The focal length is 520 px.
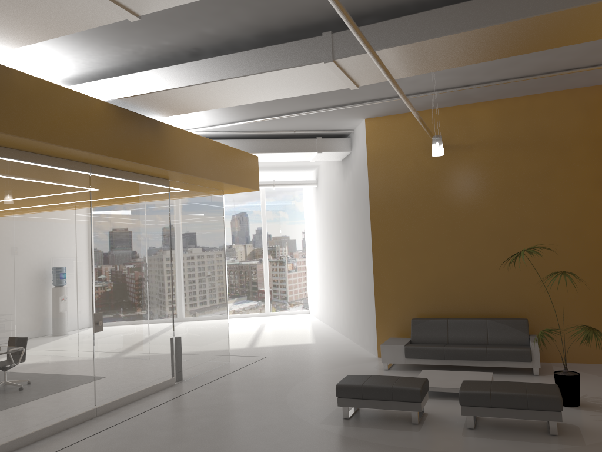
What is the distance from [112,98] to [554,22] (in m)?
5.14

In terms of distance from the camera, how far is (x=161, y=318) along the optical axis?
8085 mm

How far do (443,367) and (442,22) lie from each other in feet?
18.5

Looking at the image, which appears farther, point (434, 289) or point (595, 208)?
point (434, 289)

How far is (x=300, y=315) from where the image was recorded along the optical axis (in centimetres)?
1733

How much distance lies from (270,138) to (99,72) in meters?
4.76

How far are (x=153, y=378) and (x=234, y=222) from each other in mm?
9983

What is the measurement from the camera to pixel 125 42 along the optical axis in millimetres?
6029

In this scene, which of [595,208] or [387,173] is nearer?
[595,208]

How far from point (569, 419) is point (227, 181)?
6.26m

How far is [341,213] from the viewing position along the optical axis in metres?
12.3

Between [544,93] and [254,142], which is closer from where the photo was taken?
[544,93]

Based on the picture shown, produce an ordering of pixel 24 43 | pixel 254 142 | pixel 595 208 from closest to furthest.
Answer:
pixel 24 43 < pixel 595 208 < pixel 254 142

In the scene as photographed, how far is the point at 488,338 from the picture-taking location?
853 cm

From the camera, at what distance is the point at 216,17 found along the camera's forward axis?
5.52m

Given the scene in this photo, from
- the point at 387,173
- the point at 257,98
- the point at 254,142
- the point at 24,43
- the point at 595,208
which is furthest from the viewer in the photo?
the point at 254,142

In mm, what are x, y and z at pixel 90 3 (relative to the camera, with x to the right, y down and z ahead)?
(-1750, -1843, 4329)

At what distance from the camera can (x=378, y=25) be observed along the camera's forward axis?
5406 mm

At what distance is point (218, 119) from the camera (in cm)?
954

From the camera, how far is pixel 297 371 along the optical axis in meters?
8.87

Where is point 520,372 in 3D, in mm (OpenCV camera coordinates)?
(3391, 2256, 8051)

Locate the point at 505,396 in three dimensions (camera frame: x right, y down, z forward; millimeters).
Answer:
(2135, 1779, 5449)

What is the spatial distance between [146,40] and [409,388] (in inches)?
196
